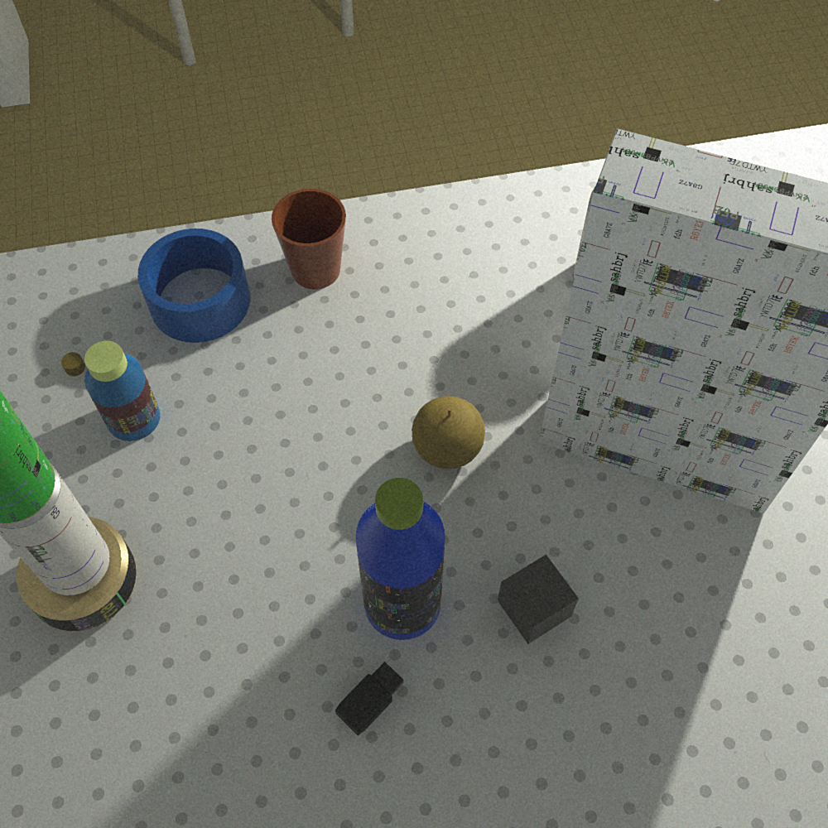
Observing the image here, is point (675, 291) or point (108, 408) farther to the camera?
point (108, 408)

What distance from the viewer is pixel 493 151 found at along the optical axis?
7.382 ft

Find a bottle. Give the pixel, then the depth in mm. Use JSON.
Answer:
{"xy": [401, 560], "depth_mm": 665}

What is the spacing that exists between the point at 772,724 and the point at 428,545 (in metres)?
0.307

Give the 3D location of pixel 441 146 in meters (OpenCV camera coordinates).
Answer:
(0.061, -0.590, 2.258)

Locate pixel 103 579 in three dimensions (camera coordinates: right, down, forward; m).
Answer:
(-0.236, 0.126, 0.779)

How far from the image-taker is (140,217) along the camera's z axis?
7.081 ft

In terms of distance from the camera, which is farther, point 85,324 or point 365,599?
point 85,324

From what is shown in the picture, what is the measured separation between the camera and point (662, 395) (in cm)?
75.2

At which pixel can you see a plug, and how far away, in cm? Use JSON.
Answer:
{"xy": [369, 698], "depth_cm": 75.1}

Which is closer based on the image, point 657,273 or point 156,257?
point 657,273

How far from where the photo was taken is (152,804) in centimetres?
73.1

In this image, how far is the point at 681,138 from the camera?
2.267 m

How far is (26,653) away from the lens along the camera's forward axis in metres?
0.786

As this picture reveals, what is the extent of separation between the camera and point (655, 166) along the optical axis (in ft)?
2.009

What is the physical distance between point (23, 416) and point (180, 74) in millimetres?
1688

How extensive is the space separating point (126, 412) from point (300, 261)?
20.4cm

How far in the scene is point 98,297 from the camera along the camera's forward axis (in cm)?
95.3

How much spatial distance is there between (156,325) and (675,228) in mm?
511
